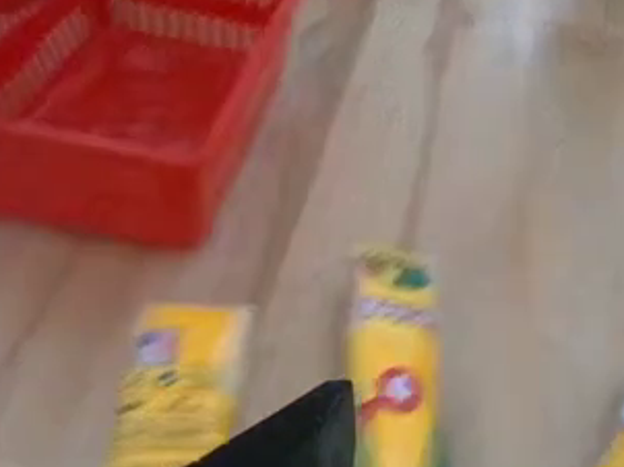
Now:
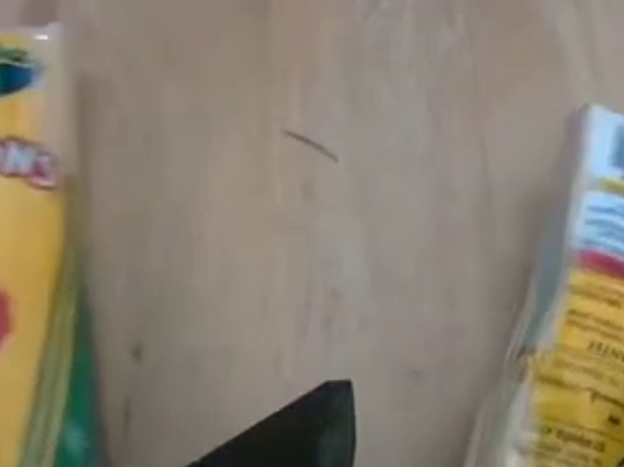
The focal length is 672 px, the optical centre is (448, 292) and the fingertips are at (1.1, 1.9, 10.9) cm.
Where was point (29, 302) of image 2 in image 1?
[429, 388]
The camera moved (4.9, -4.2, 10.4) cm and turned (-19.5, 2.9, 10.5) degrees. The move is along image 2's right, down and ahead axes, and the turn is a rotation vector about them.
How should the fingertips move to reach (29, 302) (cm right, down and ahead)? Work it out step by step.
In image 1: (429, 388)
Lens distortion: small
Without the rotation = (429, 388) rotated by (19.5, -2.9, -10.5) degrees = (391, 163)
Shift in x = 391 - 29 = 362 px
Pixels from centre = 391 - 448 = -57 px
Depth = (focal length × move right - pixels from centre × move ahead) / shift = (672 × 4.9 - (-57) × 10.4) / 362 = (3292.8 - (-592.8)) / 362 = 3885.6 / 362 = 10.7 cm
Right of the camera = (x - centre x) × depth / focal length = (29 - 448) × 10.7 / 672 = -6.7 cm
Down from the camera = (y - centre y) × depth / focal length = (302 - 292) × 10.7 / 672 = 0.2 cm
Offset = (right, down, depth) - fingertips = (-6.7, 0.2, 10.7) - (1.1, 1.9, 10.9) = (-7.8, -1.7, -0.2) cm
Between the fingers? no
